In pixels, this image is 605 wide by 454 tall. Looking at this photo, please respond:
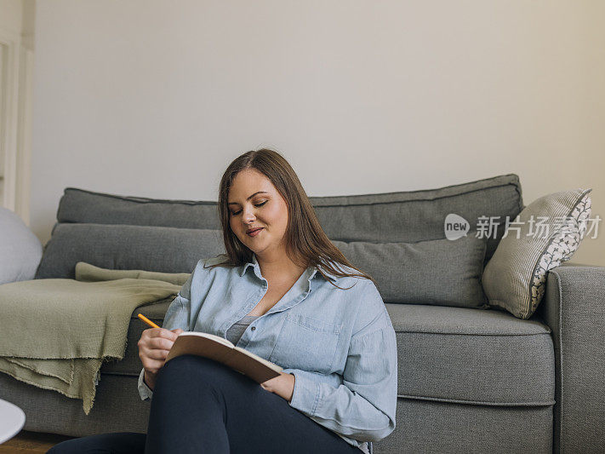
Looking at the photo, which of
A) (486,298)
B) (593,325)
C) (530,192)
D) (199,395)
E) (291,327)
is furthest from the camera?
(530,192)

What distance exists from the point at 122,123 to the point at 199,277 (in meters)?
1.95

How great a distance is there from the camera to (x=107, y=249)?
2319 mm

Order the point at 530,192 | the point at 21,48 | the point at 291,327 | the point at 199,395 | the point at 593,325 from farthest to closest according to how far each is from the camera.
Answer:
the point at 21,48
the point at 530,192
the point at 593,325
the point at 291,327
the point at 199,395

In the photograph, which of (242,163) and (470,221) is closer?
(242,163)

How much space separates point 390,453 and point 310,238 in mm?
713

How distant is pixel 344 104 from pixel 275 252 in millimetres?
1577

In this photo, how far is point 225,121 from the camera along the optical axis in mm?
2842

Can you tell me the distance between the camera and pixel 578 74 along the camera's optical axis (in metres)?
2.47

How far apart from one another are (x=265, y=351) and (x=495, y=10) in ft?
6.71

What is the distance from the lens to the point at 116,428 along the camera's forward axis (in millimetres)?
1725

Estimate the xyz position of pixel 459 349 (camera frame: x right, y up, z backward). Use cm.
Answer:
(42, -33, -153)

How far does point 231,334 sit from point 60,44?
2.54 m

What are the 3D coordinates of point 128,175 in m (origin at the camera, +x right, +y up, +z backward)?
(-0.91, 0.27, -2.98)

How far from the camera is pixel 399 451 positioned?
1562 mm

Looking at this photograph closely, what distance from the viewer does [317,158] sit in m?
2.72

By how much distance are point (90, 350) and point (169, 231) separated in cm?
72

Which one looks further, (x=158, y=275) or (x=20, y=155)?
(x=20, y=155)

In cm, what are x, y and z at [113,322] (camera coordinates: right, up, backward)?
(-56, -28, -169)

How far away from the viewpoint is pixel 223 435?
33.0 inches

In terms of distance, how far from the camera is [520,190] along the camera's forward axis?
2173mm

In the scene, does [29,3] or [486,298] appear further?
[29,3]

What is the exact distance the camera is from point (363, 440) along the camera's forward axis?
1093 millimetres
